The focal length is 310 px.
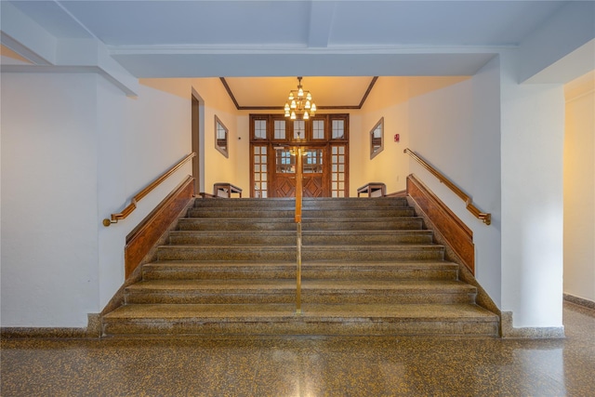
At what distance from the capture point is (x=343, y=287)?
310 centimetres

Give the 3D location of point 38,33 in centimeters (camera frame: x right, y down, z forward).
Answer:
(-195, -124, 233)

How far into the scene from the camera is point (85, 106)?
273 cm

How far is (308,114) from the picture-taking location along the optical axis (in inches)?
263

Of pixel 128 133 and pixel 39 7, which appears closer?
pixel 39 7

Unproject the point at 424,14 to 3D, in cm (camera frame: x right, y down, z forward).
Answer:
(90, -131, 220)

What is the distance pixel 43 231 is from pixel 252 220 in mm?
2269

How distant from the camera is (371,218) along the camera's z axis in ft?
14.9

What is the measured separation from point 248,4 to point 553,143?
2.76 metres

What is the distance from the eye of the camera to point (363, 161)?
8.30 metres

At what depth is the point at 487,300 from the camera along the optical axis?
2.86m

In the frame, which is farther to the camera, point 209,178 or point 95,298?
point 209,178

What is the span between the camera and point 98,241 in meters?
2.73

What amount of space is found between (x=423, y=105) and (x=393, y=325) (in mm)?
3149

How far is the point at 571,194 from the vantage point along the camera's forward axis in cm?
370

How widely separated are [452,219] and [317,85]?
16.5 feet

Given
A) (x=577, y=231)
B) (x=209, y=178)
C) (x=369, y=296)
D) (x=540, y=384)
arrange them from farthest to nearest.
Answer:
1. (x=209, y=178)
2. (x=577, y=231)
3. (x=369, y=296)
4. (x=540, y=384)

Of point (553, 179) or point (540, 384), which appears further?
point (553, 179)

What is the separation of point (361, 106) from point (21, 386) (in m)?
8.30

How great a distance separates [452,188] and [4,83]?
4.39 metres

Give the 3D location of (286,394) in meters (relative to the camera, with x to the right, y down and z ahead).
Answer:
(-0.07, 1.22, 1.92)

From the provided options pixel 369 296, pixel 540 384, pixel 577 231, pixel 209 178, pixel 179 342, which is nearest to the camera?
pixel 540 384

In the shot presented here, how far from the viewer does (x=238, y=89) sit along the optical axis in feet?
24.8
